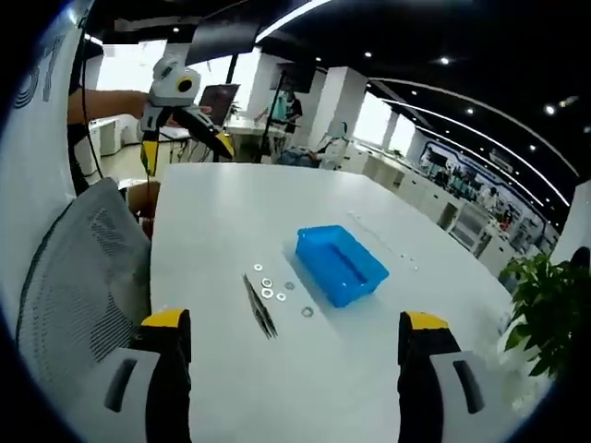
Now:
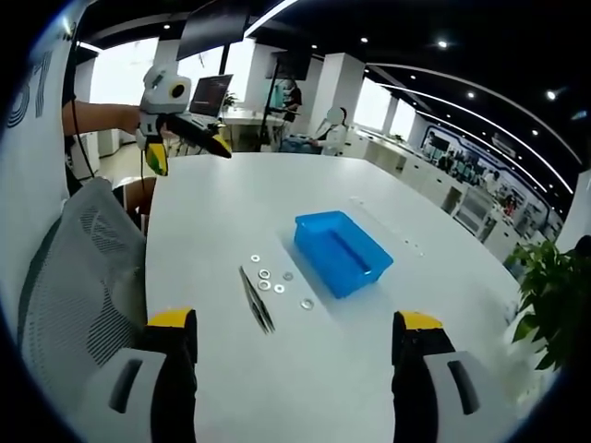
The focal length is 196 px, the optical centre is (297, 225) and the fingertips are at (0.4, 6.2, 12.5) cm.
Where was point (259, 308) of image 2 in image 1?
[263, 315]
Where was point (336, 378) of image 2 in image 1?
[336, 383]
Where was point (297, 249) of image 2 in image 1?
[299, 260]
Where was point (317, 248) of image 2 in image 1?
[317, 260]
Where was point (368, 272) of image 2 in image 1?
[365, 284]
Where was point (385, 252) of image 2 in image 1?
[382, 265]
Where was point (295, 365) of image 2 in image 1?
[297, 369]
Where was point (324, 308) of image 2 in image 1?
[323, 317]
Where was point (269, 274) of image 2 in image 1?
[271, 283]
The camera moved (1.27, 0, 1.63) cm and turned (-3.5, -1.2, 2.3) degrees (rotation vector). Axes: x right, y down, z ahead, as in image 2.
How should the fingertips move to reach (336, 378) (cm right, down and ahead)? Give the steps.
Same point in image 1: (336, 383)
Lens distortion: too large to triangulate
Depth by eye ≈ 18.8 cm
Right of the camera ≈ 5.0 cm
Down from the camera ≈ 19.5 cm
Offset = (right, down, depth) − fingertips = (5.0, 19.5, 18.8) − (0.4, 6.2, 12.5) = (4.6, 13.3, 6.3) cm
Between the fingers? no
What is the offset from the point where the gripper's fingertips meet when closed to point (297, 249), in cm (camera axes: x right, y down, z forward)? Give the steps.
Same point in image 1: (299, 260)
Lens distortion: small
Corrected for the turn = (299, 260) rotated by (3.5, 1.2, -2.3) degrees = (304, 248)
Parallax in x = 304 − 297 = 7 px, too small to triangulate
Depth by eye ≈ 37.8 cm
Right of the camera = (x − centre x) × depth / focal length = (297 − 297) × 37.8 / 196 = 0.0 cm
Down from the camera = (y − centre y) × depth / focal length = (249 − 225) × 37.8 / 196 = 4.6 cm
Offset = (right, down, depth) − fingertips = (0.0, 4.6, 37.8) − (0.4, 6.2, 12.5) = (-0.4, -1.6, 25.3) cm
Between the fingers? no
